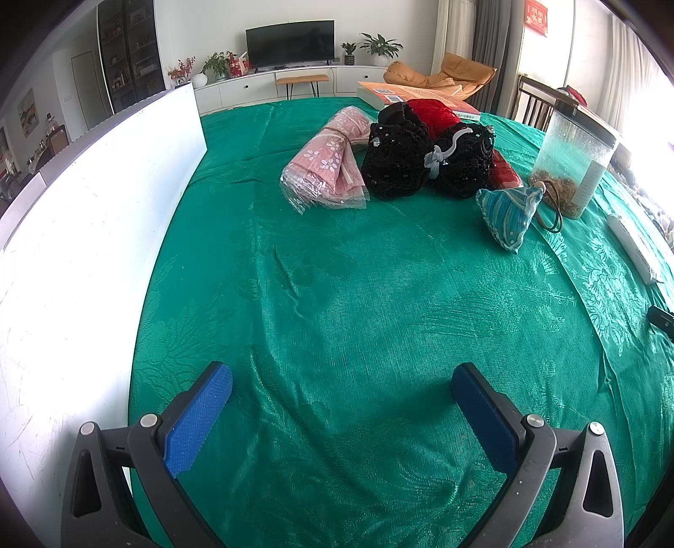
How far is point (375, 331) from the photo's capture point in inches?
4.93

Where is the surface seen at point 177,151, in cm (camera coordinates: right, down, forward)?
(-15.4, -13.0, 18.5)

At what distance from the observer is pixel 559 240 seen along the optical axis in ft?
0.566

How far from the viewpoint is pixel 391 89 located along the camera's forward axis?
371 millimetres

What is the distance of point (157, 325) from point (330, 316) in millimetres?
103

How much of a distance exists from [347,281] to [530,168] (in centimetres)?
32.5

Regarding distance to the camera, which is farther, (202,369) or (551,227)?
(551,227)

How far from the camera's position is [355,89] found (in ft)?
6.662

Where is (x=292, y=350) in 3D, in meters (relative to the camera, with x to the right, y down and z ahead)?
(-0.023, 0.029, 0.119)

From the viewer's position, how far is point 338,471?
3.41 inches

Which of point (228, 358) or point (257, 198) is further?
point (257, 198)

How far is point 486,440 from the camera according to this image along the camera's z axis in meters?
0.070

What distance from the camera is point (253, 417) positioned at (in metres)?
0.099

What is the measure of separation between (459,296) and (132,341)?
0.192 metres

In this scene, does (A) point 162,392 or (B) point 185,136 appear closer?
(A) point 162,392

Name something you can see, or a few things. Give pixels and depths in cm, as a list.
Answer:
- green cloth (337, 295): 13.7 cm
- teal sachet (505, 213): 14.4 cm

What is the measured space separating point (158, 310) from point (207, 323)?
0.133 feet

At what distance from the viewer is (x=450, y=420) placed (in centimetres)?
9.8
